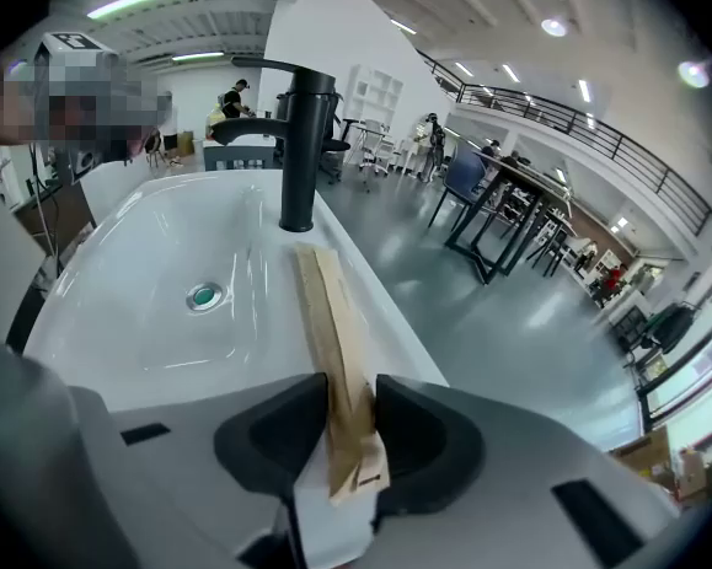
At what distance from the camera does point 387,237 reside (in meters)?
1.326

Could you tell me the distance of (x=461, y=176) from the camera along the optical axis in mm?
1339

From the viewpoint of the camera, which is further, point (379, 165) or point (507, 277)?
point (379, 165)

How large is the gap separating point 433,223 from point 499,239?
1355mm

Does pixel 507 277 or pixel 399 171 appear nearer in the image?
pixel 507 277

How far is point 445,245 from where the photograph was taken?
144.0 cm

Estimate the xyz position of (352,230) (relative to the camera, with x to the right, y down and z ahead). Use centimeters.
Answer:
(-2.6, -38.7, 129.1)

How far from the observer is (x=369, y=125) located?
271.2cm

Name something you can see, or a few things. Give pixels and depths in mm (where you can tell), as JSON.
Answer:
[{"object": "sink", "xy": [121, 259]}, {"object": "faucet", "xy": [301, 161], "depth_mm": 167}]

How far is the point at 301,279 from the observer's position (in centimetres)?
16.7

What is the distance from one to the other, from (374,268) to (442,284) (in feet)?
1.420

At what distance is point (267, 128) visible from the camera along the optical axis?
0.140m

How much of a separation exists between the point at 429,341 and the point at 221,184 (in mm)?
901

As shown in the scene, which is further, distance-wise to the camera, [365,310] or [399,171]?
[399,171]

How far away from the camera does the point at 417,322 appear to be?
2.759 feet

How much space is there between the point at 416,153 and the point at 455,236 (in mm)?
3494

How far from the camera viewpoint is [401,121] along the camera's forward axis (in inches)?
124.72

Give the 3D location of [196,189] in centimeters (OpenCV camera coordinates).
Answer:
(-31.5, -18.8, 27.4)
